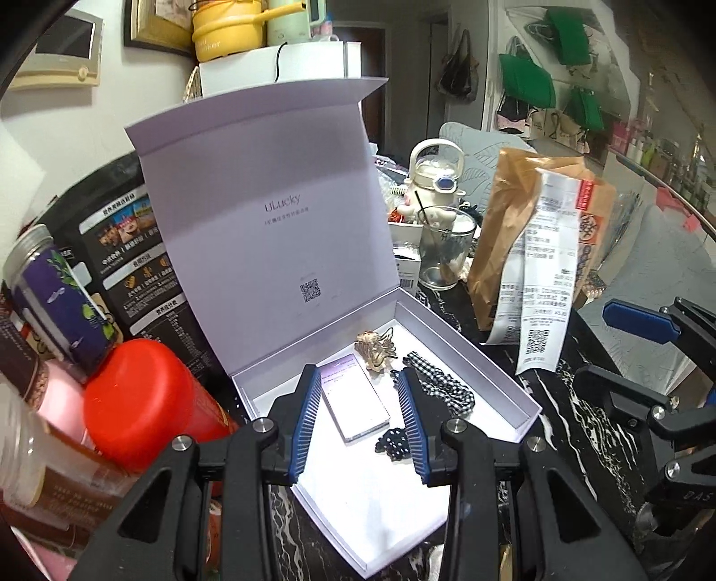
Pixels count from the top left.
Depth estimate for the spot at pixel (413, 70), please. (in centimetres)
223.9 cm
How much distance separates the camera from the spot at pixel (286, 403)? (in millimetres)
91 mm
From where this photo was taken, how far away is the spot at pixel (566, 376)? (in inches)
11.4 in
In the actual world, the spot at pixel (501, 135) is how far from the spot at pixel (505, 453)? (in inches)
31.9 in
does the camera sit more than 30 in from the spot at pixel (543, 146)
Yes
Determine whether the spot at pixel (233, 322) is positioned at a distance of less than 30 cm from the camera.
Yes
